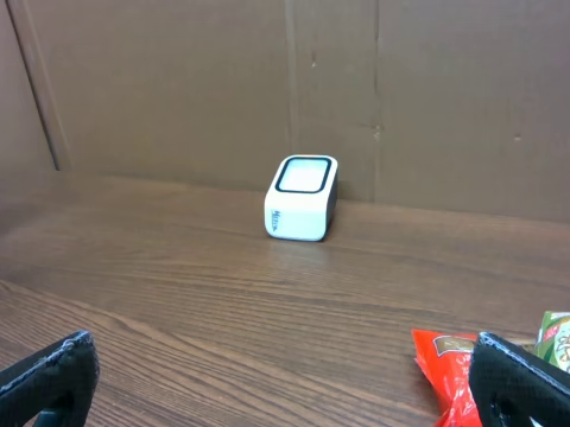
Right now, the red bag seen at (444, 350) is 240 millimeters from the gripper tips.
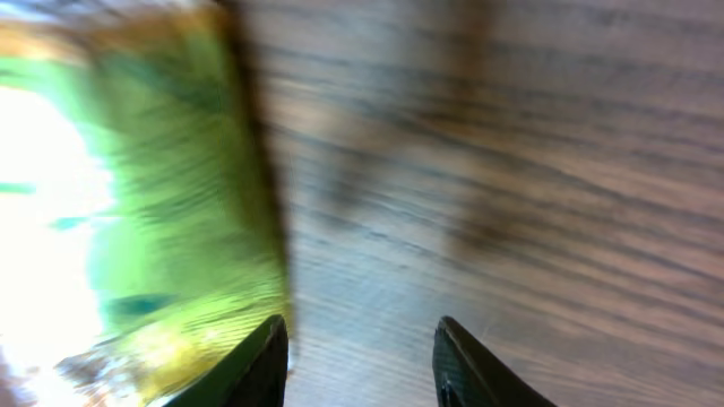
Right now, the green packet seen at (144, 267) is 62 millimeters from the gripper tips.
